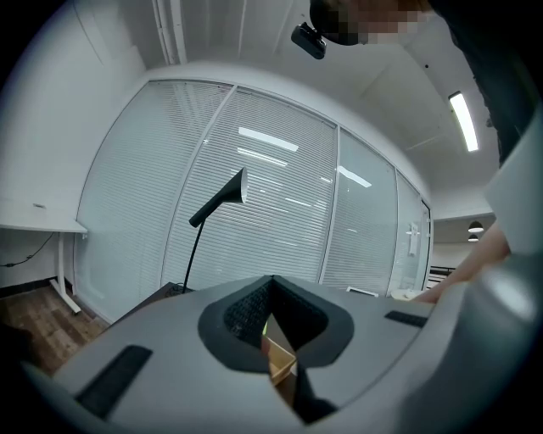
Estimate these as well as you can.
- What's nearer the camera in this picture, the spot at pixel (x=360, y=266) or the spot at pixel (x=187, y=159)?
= spot at pixel (x=187, y=159)
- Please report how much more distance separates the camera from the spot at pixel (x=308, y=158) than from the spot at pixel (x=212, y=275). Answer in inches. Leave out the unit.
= 9
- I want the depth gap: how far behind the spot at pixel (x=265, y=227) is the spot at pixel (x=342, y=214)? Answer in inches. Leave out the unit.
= 6
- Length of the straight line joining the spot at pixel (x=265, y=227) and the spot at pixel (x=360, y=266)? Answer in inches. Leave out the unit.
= 37
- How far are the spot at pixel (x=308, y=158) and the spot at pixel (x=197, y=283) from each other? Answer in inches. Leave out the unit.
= 47
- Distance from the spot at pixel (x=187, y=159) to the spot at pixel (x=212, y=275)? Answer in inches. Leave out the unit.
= 31
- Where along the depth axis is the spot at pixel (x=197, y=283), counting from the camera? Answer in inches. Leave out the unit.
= 27
